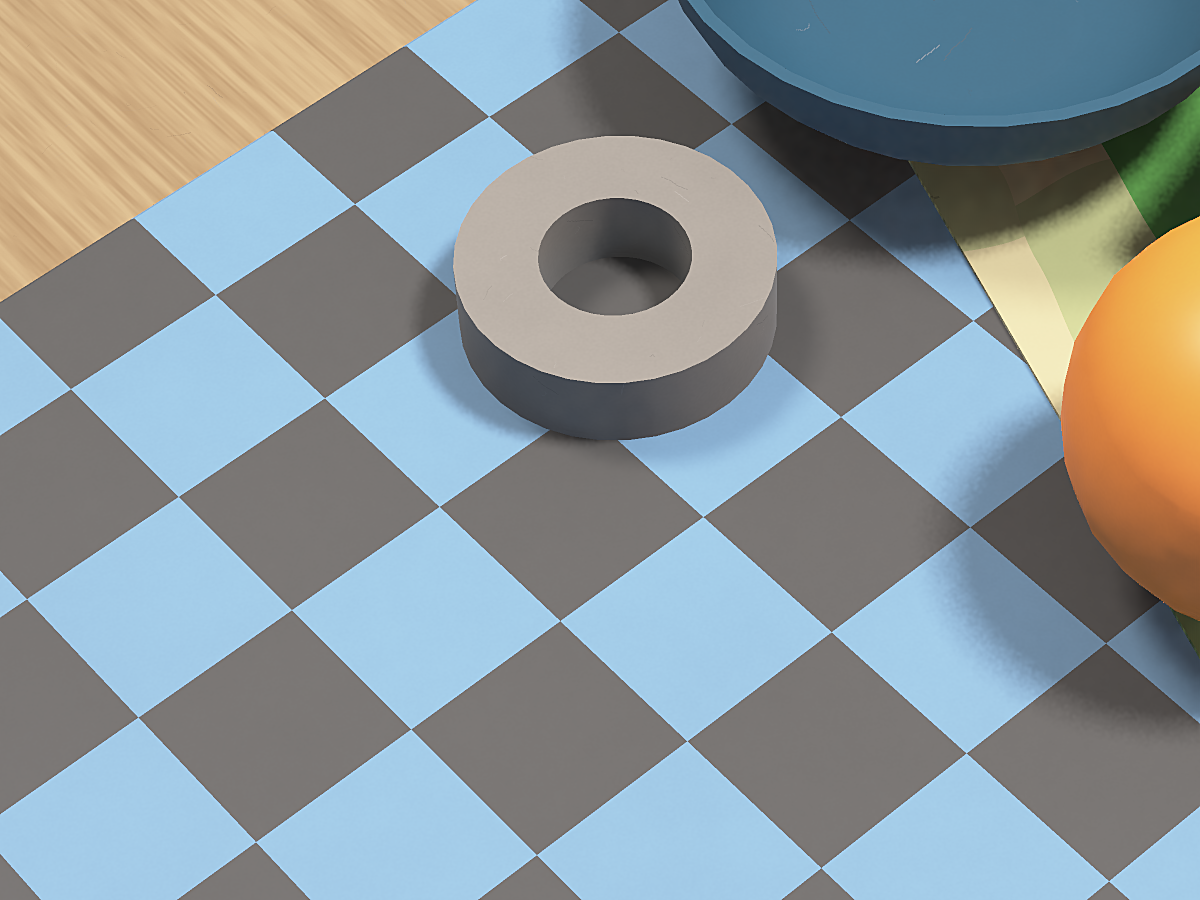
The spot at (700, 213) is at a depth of 74.3 cm.
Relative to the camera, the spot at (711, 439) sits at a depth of 73.1 cm.
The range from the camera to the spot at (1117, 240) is 75.8 cm.
